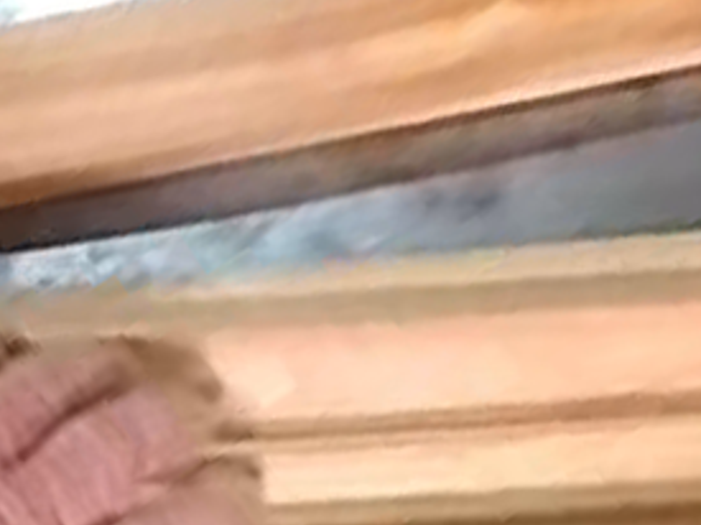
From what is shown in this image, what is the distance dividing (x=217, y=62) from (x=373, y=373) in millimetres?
146

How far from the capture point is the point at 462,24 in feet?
2.440

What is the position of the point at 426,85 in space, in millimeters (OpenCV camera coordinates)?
(28, -66, 740)

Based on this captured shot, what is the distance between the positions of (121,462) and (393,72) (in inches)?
9.52

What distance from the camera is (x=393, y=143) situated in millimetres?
742

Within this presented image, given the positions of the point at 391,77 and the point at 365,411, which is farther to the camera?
the point at 391,77

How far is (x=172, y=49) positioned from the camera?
727 mm

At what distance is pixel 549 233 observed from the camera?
72.8 cm

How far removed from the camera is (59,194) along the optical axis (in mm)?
725

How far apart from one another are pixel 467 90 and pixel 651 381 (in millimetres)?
148

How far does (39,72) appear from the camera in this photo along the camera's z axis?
0.727 metres

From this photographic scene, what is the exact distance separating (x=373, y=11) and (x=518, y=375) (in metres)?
0.166

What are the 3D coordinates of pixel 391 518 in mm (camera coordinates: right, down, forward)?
(12, 79, 624)

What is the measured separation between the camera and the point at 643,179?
741 mm

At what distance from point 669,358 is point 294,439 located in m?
0.123

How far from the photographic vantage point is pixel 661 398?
64.3 centimetres

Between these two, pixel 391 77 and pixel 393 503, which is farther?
pixel 391 77

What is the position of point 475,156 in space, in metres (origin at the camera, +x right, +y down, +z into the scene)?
(0.046, -0.040, 0.746)

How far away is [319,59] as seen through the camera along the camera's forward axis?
734 mm

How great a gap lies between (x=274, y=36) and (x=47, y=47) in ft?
0.278
